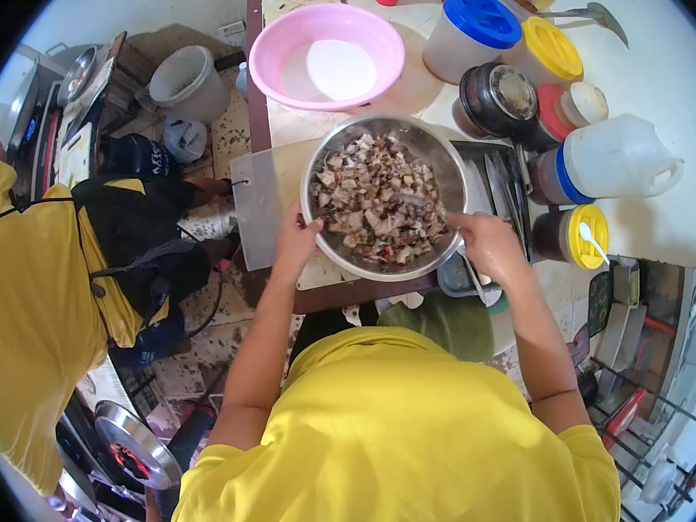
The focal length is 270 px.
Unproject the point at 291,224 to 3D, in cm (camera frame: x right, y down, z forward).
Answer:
(-8.2, -5.4, 38.6)

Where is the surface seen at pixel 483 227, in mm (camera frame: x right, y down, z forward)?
(168, -43, 303)

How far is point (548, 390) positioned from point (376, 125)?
55.2cm

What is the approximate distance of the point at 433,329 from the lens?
0.542 meters

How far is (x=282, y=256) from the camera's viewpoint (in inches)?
14.32

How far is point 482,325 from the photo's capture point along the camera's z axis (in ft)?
1.657

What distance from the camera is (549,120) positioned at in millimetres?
385

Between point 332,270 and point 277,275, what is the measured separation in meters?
0.201

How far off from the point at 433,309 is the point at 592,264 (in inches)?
15.92

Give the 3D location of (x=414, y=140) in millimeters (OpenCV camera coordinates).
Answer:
(135, -253, 506)

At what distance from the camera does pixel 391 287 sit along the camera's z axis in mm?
530

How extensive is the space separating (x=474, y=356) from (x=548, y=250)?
1.220ft

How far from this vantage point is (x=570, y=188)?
1.297 feet

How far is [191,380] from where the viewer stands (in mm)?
1283

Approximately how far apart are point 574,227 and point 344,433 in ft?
1.825

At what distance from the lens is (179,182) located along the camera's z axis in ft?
1.818

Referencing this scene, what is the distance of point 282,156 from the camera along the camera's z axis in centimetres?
51.1
